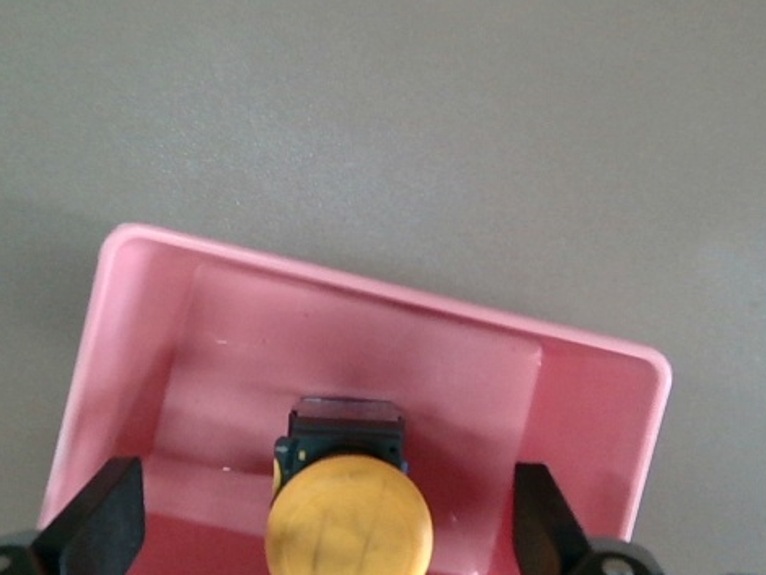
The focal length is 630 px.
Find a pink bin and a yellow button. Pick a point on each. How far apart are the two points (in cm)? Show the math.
Pink bin: pixel (206, 336), depth: about 21.9 cm
Yellow button: pixel (347, 523), depth: about 14.0 cm
Difference in the image plane: about 6.1 cm
Depth difference = 21.9 - 14.0 = 7.9 cm
Total distance = sqrt(difference in the image plane^2 + depth difference^2) = sqrt(6.1^2 + 7.9^2) = 10.0 cm
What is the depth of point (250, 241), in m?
0.220
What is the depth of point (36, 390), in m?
0.215
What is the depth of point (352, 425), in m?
0.185
